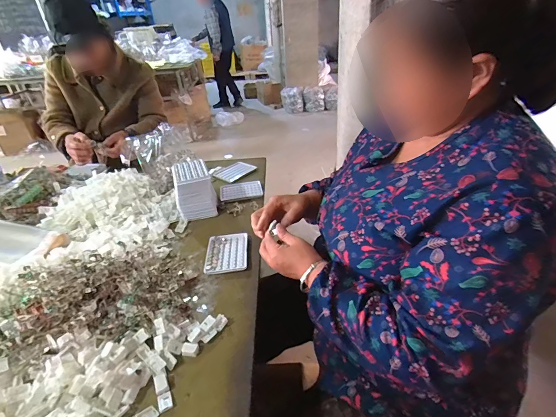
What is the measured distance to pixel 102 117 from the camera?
1.293m

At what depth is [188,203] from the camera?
2.862 ft

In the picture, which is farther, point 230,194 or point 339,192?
point 230,194

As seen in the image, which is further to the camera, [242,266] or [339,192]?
[242,266]

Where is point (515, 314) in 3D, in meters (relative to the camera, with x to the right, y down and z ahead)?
(0.296, 0.133, 0.383)

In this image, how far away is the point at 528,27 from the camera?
0.416 meters

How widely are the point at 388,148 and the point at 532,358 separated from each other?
1308mm

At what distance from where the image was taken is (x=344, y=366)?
63.0 centimetres

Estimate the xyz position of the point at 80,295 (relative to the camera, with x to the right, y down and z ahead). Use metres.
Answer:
(-0.356, 0.158, 0.593)

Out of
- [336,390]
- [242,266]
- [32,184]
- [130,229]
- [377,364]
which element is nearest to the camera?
[377,364]

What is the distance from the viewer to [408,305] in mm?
423

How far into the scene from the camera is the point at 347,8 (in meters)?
1.197

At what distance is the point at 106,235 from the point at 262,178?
0.528 m

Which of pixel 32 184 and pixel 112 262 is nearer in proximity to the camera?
pixel 112 262

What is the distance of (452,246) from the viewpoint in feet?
1.315

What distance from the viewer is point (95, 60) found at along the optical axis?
1171 mm

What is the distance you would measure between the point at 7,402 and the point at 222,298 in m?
0.339

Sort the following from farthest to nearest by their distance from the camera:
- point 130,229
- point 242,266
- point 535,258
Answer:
1. point 130,229
2. point 242,266
3. point 535,258

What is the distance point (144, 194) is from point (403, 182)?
2.479 feet

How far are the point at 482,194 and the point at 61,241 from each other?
0.902 meters

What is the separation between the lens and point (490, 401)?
21.61 inches

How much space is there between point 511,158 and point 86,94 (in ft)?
4.546

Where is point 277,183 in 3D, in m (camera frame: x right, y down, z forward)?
(-0.003, -0.200, 2.581)
